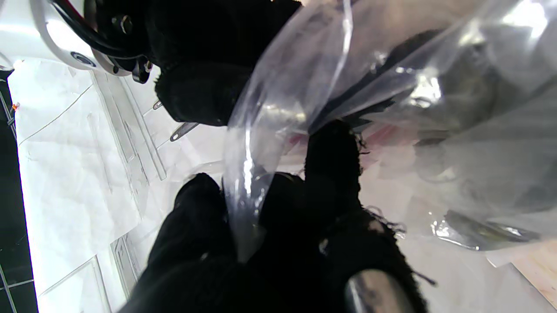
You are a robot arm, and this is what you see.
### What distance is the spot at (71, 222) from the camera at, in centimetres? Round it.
Approximately 63 centimetres.

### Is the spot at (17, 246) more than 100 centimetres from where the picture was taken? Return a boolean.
True

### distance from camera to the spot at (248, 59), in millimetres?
Approximately 116 millimetres.

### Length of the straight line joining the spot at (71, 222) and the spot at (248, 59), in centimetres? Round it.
Approximately 77 centimetres.

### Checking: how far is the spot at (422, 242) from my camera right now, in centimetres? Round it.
Approximately 45 centimetres.

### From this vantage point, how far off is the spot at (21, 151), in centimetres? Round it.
Approximately 73 centimetres.

